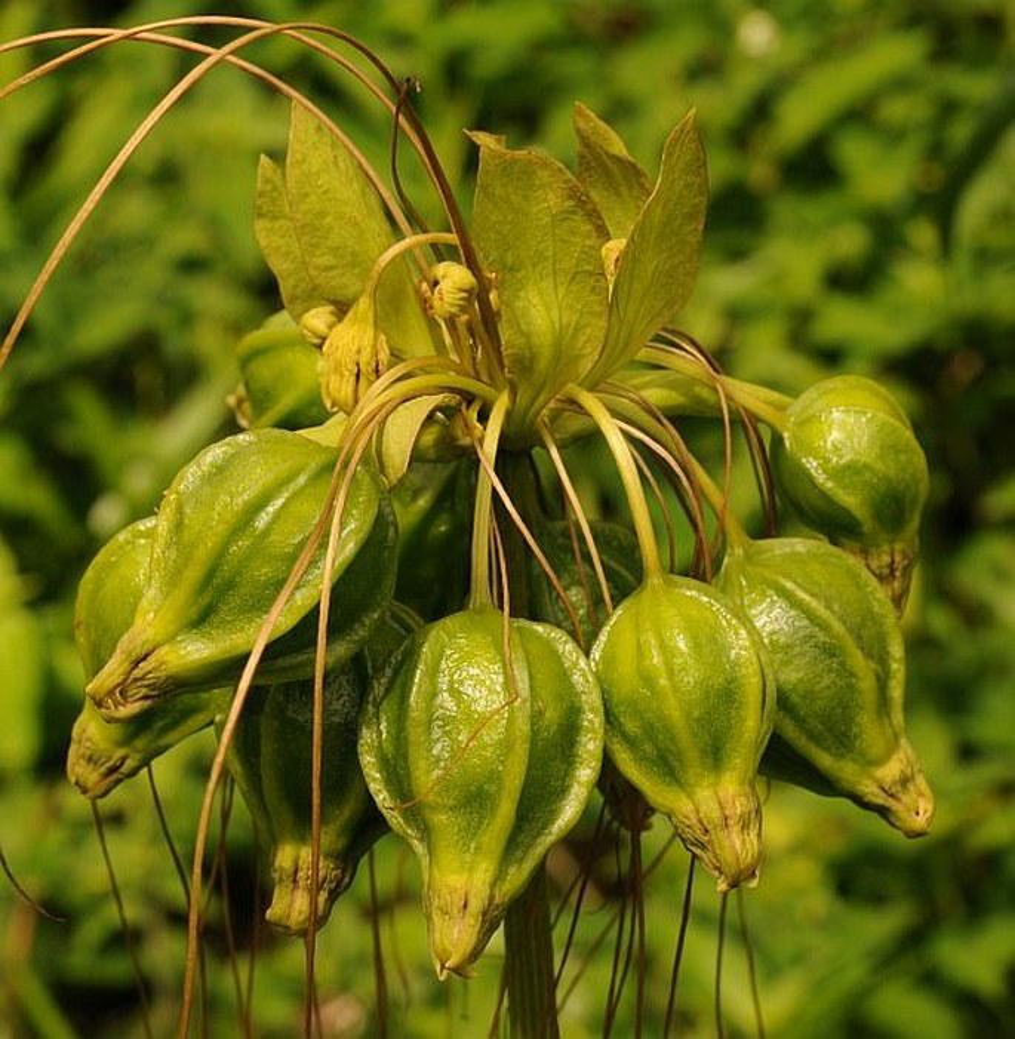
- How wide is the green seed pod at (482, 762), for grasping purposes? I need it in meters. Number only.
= 0.027
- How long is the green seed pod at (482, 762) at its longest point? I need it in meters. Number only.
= 0.041
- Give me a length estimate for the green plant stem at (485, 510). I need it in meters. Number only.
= 0.025
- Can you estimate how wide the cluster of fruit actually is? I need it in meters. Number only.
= 0.099
